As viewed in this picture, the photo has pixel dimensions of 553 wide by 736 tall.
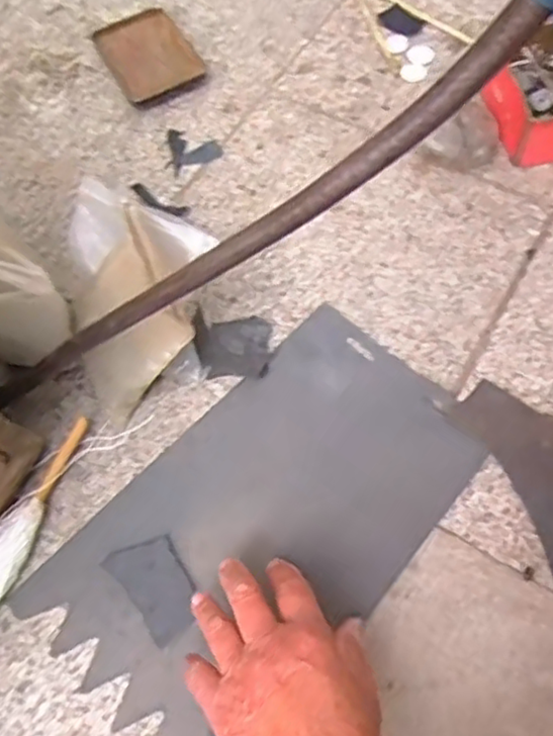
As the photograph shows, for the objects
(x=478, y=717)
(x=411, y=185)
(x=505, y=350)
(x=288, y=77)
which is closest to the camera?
(x=478, y=717)

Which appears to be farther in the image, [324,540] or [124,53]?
[124,53]

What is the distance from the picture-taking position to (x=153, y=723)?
431 millimetres

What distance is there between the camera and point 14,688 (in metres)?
0.446

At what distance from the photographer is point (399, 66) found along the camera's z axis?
2.109 feet

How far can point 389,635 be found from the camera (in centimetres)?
43.0

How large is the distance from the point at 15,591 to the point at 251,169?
0.409 m

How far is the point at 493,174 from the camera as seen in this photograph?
0.584 m

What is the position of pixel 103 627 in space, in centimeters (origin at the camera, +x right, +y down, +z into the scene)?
(-12.0, 18.0, 45.5)

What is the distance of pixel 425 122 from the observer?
246 millimetres

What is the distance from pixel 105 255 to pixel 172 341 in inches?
4.41

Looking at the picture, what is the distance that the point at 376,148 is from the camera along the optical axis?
0.862ft

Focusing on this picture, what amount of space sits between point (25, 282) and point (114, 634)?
0.248m

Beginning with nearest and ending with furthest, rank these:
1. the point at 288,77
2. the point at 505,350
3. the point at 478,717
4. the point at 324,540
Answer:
1. the point at 478,717
2. the point at 324,540
3. the point at 505,350
4. the point at 288,77

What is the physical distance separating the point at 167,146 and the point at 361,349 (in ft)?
0.920

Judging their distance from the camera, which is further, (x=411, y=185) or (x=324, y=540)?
(x=411, y=185)

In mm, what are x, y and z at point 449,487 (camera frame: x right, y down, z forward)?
(125, 86, 469)

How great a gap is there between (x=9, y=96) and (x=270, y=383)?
0.413 meters

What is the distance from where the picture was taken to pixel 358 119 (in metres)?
0.623

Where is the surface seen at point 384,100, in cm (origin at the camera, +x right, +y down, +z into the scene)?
(10.5, -26.1, 62.9)

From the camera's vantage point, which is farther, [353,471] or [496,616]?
[353,471]

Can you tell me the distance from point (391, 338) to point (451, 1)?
1.309 ft

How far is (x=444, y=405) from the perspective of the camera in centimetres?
49.8
